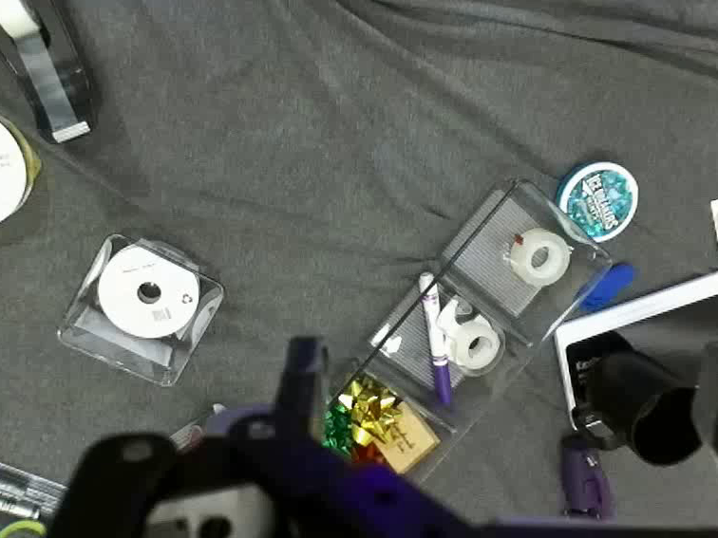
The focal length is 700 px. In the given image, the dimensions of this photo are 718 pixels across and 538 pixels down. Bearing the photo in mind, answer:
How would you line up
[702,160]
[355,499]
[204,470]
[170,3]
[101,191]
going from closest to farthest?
[355,499] → [204,470] → [170,3] → [101,191] → [702,160]

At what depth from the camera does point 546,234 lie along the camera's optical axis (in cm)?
65.3

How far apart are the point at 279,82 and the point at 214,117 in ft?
0.204

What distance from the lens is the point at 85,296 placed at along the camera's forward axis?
62.3 centimetres

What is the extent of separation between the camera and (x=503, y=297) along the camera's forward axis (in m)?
0.679

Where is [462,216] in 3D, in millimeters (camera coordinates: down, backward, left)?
(-49, -651, -98)

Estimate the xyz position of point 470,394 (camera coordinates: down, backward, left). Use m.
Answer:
(0.126, -0.690, -0.112)

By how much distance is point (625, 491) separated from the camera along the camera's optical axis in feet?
2.534

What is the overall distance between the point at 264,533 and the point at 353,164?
52.6cm

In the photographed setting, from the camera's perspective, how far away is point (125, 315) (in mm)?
614

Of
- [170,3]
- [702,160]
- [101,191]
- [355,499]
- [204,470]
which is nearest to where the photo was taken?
[355,499]

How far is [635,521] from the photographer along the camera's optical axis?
2.583 ft

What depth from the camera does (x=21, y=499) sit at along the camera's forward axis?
2.137 ft

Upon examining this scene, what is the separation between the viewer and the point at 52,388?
647mm

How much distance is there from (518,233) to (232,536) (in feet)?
1.902

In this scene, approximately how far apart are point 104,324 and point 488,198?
0.365 m

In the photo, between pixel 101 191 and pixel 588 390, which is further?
pixel 588 390

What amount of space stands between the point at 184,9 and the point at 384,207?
231 millimetres

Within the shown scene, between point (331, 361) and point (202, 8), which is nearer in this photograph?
point (202, 8)

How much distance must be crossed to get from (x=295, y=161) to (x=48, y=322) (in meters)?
0.262

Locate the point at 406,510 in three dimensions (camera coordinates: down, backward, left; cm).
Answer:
(3.1, -8.8, -0.6)

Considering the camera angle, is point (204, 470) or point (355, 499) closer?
point (355, 499)

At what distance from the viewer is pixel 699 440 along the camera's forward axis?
2.032 ft
